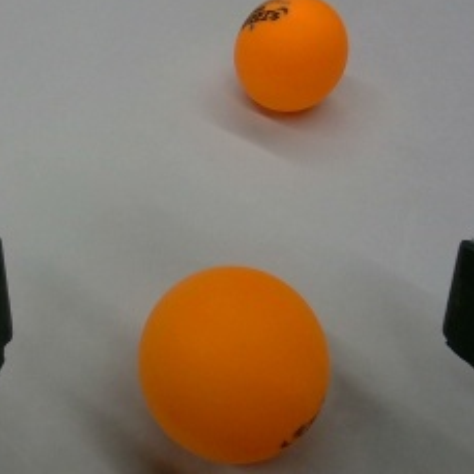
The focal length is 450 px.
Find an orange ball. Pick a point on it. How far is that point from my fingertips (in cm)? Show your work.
Where the fingertips would meet: at (222, 259), depth: about 11.2 cm
Orange ball: at (232, 344), depth: about 8.3 cm
Forward = object depth - fingertip depth = 8.3 - 11.2 = -2.9 cm
Right of the fingertips: about 0.0 cm
Down from the fingertips: about 1.4 cm
Total distance = sqrt(forward^2 + right^2 + down^2) = sqrt((-2.9)^2 + 0.0^2 + 1.4^2) = 3.2 cm
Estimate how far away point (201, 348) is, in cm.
8.4
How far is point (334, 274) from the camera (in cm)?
13.2
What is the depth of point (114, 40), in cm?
19.9
